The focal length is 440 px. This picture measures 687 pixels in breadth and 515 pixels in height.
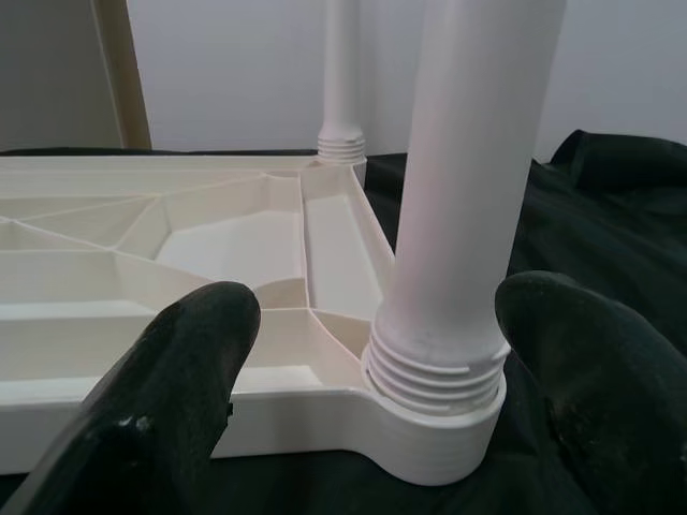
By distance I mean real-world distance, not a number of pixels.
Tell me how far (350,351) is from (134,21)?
1.741 feet

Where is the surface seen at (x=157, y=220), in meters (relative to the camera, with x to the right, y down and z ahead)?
(-0.128, -0.021, 0.297)

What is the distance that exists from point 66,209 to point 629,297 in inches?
13.64

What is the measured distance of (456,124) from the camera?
0.380ft

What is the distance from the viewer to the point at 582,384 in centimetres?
7.0

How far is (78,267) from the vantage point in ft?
0.717

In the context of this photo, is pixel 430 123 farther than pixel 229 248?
No

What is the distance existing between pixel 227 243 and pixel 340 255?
0.078 m

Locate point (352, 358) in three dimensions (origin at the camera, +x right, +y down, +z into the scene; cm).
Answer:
(0.3, 4.0, 16.2)

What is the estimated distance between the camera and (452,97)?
0.376 feet

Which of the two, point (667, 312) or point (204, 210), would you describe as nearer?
point (667, 312)

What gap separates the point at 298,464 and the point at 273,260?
0.474 ft

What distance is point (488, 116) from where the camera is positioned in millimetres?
113

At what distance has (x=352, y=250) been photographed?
29.0cm

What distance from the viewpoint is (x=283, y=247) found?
29.0 cm

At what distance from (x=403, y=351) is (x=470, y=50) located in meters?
0.088

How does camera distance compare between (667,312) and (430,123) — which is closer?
(430,123)

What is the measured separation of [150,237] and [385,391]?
0.689 ft

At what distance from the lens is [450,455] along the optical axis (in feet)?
0.445

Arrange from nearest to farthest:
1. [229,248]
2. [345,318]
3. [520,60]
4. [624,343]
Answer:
[624,343]
[520,60]
[345,318]
[229,248]

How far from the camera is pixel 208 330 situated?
0.247 ft

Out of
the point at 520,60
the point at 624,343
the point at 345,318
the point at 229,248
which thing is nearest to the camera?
the point at 624,343

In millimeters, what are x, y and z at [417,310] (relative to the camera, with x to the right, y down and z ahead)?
(23, 19, 136)
